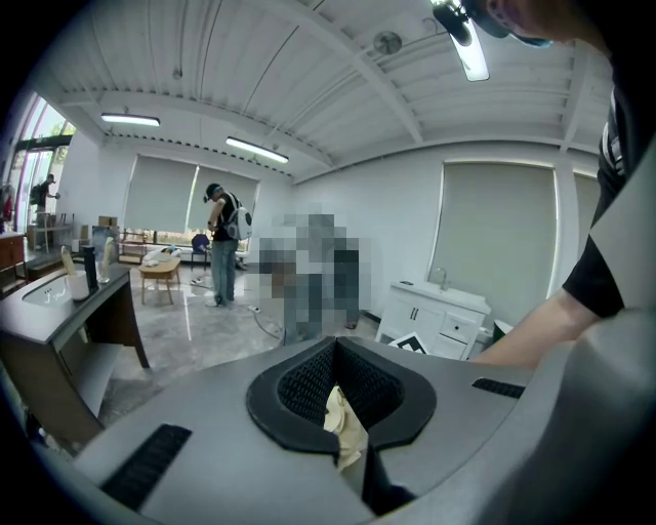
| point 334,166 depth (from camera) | 9.4 ft |
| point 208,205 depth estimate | 10.3 ft |
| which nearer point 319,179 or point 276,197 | point 319,179 |
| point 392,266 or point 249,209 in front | point 392,266 |
